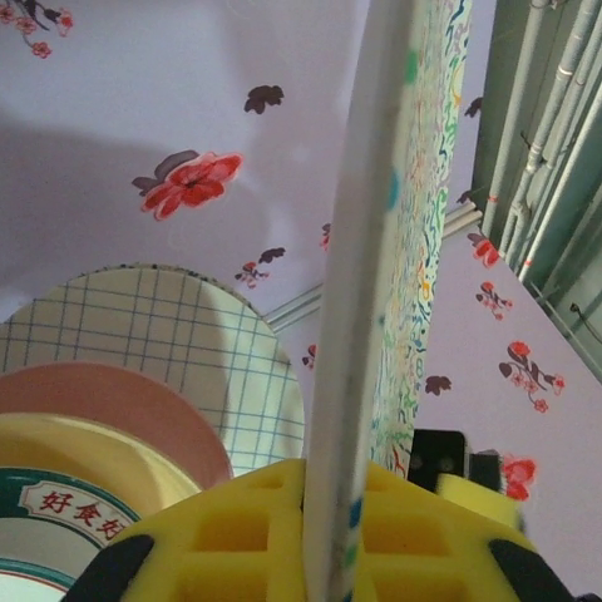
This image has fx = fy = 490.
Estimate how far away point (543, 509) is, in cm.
70.2
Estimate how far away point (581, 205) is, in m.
3.443
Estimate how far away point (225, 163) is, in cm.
53.4
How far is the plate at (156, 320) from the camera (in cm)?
36.1
